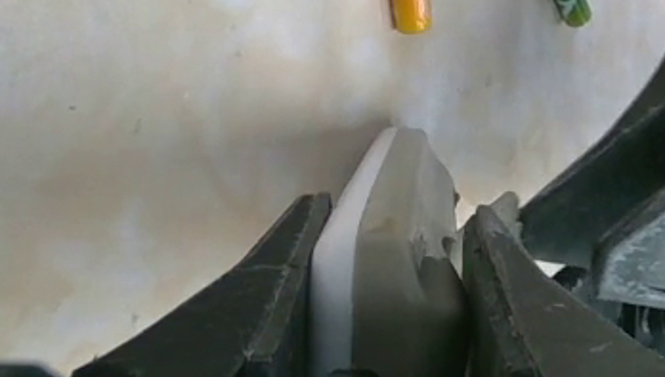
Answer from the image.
What distance separates pixel (371, 374) from the camera?
A. 10.6cm
B. 33.2cm
C. 58.7cm
D. 18.8cm
A
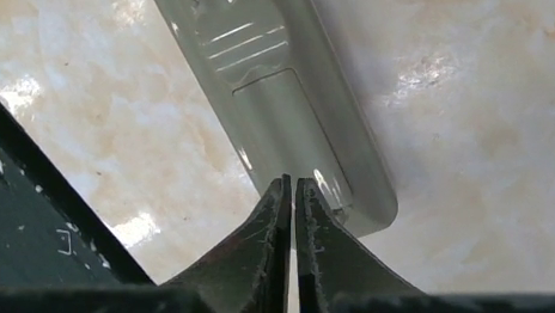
What distance separates pixel (404, 157) from the camera?
A. 20.8cm
B. 10.4cm
A
